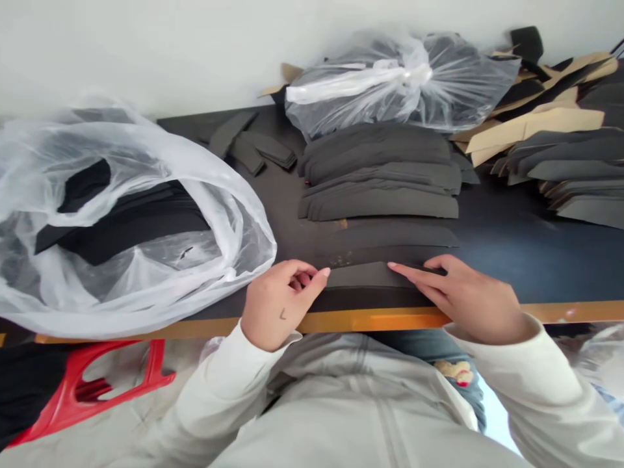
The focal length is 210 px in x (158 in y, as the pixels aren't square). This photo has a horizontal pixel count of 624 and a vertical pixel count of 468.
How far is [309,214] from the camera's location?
0.323 metres

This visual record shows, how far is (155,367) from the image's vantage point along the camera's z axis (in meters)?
0.893

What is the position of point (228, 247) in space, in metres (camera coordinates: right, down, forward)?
(-0.117, 0.025, 0.291)

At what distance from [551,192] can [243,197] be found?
0.445m

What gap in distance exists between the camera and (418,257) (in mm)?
286

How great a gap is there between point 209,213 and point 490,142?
453mm

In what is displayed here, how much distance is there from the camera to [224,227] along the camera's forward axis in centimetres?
29.9

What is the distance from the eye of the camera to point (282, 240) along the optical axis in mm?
324

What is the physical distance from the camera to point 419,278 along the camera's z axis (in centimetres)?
24.5

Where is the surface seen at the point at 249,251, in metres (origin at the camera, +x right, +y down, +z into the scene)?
(-0.094, 0.035, 0.313)

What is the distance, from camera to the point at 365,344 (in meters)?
0.352

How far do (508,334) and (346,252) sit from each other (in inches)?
7.73

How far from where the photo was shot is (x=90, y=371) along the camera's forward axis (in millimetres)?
1006

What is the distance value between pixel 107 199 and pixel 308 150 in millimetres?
304

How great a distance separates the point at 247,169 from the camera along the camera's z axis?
38.9 cm

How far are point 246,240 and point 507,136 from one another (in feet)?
1.486

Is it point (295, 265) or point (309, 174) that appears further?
point (309, 174)

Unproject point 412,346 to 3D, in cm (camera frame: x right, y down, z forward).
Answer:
(17.1, 25.5, 35.2)

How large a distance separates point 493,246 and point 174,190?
18.77 inches
